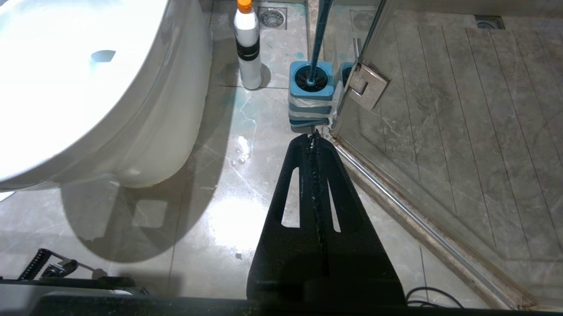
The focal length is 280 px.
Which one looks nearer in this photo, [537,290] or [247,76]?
[537,290]

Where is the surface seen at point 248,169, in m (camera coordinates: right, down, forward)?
(-0.075, 0.030, 0.706)

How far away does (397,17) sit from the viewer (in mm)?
398

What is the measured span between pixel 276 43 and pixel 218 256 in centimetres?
63.7

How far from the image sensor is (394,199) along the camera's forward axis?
2.059 ft

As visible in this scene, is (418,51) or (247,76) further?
(247,76)

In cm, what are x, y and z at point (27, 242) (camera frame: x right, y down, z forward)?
(-57.8, 20.0, 65.5)

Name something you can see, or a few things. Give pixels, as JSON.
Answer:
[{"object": "orange cap", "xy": [244, 6]}]

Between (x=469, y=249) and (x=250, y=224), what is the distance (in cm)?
46.9

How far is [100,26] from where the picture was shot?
39.0cm

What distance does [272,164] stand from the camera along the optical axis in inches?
27.88

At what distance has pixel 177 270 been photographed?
619 millimetres

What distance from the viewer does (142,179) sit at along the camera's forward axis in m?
0.65

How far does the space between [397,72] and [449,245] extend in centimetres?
38.6

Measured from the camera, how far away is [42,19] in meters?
0.37

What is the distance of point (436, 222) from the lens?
0.61 meters

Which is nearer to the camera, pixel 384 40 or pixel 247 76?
pixel 384 40

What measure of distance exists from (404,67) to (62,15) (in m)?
0.49
